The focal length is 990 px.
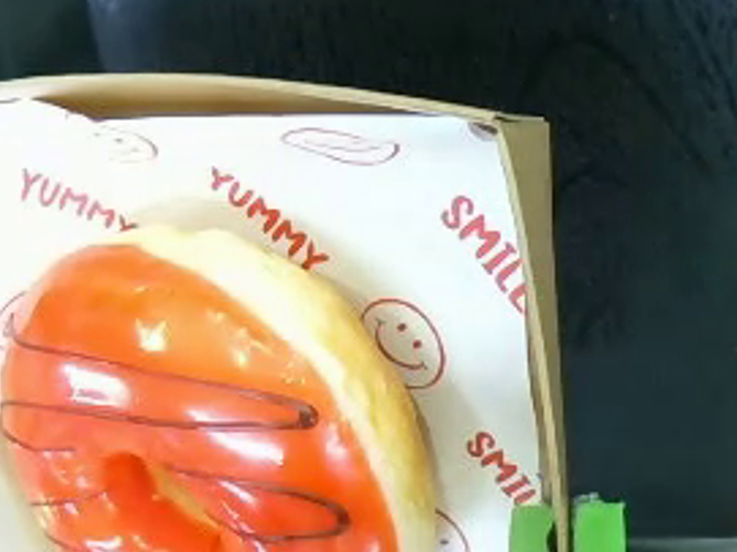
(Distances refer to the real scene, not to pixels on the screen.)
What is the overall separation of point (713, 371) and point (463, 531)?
0.300 feet

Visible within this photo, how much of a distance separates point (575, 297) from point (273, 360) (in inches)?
4.05

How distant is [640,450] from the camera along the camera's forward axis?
23.8cm

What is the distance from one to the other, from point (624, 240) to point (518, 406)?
3.15 inches

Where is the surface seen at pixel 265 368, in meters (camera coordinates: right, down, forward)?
(-0.015, 0.013, 0.142)

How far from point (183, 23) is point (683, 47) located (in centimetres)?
11.3

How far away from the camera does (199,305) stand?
0.472ft

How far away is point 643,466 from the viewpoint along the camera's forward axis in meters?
0.240

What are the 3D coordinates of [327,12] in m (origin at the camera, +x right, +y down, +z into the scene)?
(-0.010, -0.057, 0.211)

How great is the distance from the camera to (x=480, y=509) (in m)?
0.159

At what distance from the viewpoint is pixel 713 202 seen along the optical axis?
204mm

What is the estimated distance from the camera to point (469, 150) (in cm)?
13.0

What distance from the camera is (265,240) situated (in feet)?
0.478

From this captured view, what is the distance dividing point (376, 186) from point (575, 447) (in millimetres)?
130

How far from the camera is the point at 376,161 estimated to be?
13.4 centimetres

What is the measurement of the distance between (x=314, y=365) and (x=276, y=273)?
0.58 inches

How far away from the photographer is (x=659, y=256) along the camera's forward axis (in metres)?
0.213

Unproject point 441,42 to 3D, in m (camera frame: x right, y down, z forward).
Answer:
(0.015, -0.050, 0.206)
